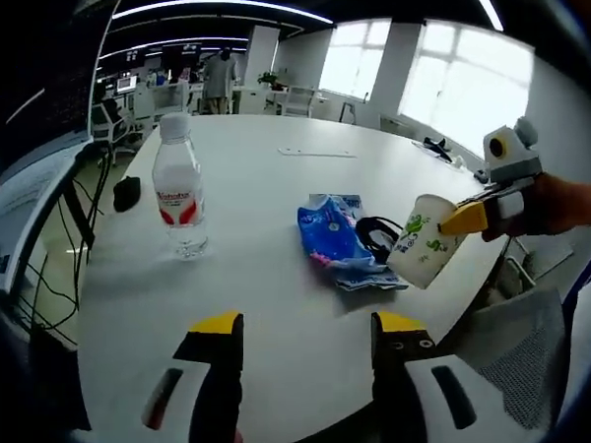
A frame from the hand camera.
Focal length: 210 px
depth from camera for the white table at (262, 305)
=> Approximately 21.9 cm.
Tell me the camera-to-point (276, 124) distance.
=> Approximately 87.5 cm.
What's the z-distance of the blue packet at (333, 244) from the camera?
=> Approximately 28.2 cm.
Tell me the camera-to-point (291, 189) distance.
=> Approximately 42.8 cm.
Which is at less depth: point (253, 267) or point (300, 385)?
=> Point (300, 385).
